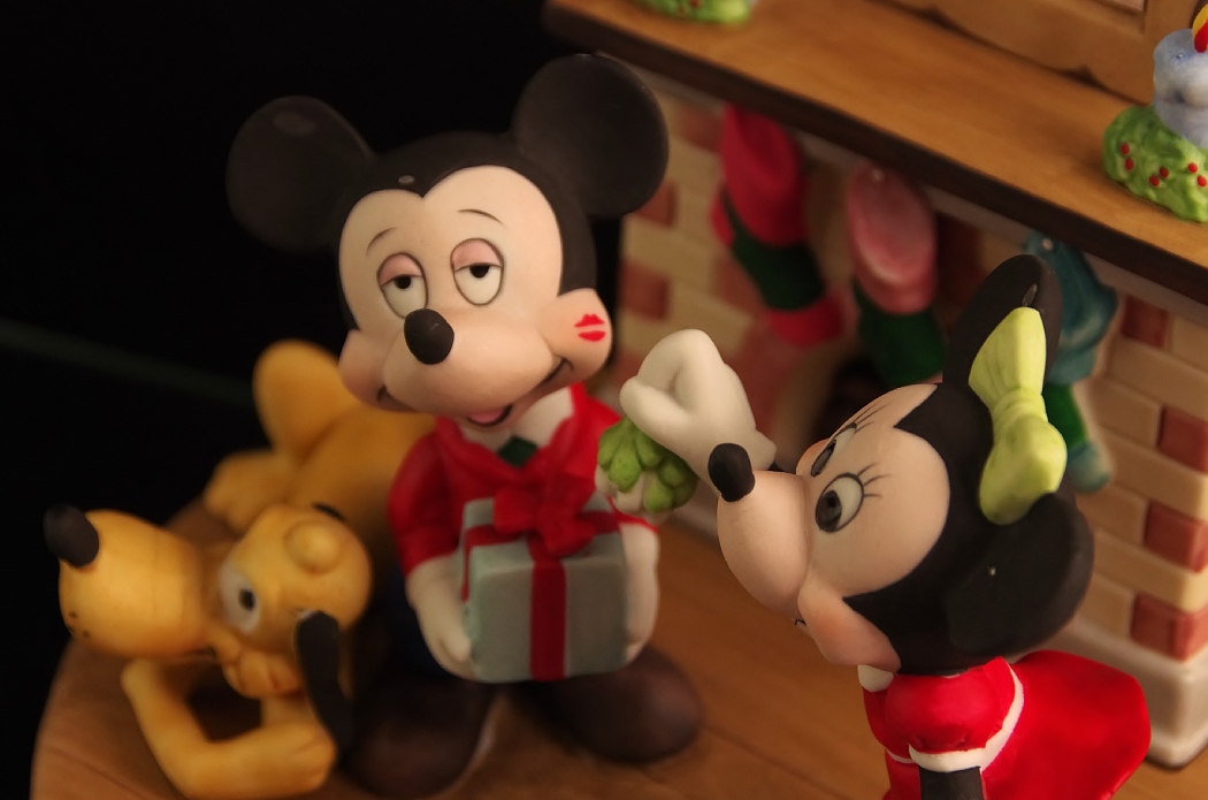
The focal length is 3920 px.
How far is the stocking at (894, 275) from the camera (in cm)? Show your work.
Edge pixels: (870, 163), (893, 387)
Physical size ≈ 3.2 cm
Size in pixels = √((893 - 870)² + (387 - 163)²) = 225 px
Distance from the camera = focal length · physical size / size in pixels = 3920 · 3.2 / 225 = 55.8 cm
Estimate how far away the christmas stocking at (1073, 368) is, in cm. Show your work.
Edge pixels: (1058, 240), (1089, 493)
Physical size ≈ 3.5 cm
Size in pixels = √((1089 - 1058)² + (493 - 240)²) = 255 px
Distance from the camera = focal length · physical size / size in pixels = 3920 · 3.5 / 255 = 53.8 cm
